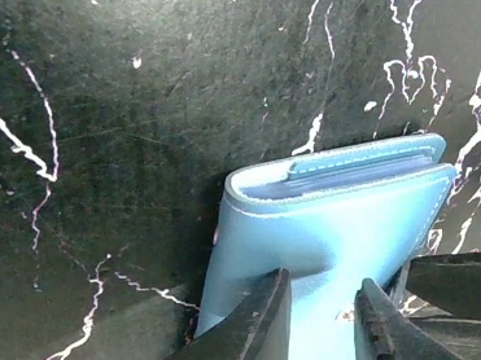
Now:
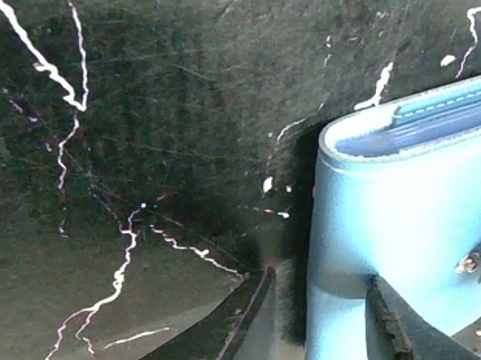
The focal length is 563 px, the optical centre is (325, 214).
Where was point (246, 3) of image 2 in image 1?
[193, 78]
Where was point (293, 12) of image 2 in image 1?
[233, 81]
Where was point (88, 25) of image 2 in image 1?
[58, 110]
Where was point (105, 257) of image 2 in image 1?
[75, 304]
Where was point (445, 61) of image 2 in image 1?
[368, 107]
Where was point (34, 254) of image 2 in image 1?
[10, 309]
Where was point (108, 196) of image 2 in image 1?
[77, 251]
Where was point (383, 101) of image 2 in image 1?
[316, 146]
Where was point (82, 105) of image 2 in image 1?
[53, 176]
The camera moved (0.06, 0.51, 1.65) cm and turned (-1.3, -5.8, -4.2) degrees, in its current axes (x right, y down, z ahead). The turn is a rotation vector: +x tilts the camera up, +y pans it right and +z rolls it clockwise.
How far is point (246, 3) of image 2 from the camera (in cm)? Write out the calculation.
Same point in image 1: (193, 78)
Lens distortion: small
With the camera's turn undone = (193, 78) rotated by (1.3, 5.8, 4.2) degrees = (262, 60)
Shift in y = 60 - 3 = 57 px
Pixels from centre = 60 - 214 = -154 px
Depth = (focal length * move down - pixels from centre * move ahead) / shift = (563 * 0.51 - (-154) * 1.65) / 57 = (287.13 - (-254.1)) / 57 = 541.23 / 57 = 9.5 cm
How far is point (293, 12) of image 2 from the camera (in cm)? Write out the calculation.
Same point in image 1: (233, 81)
Lens distortion: small
With the camera's turn undone = (233, 81) rotated by (1.3, 5.8, 4.2) degrees = (301, 65)
Shift in y = 65 - 12 = 53 px
Pixels from centre = 65 - 214 = -149 px
Depth = (focal length * move down - pixels from centre * move ahead) / shift = (563 * 0.51 - (-149) * 1.65) / 53 = (287.13 - (-245.85)) / 53 = 532.98 / 53 = 10.1 cm
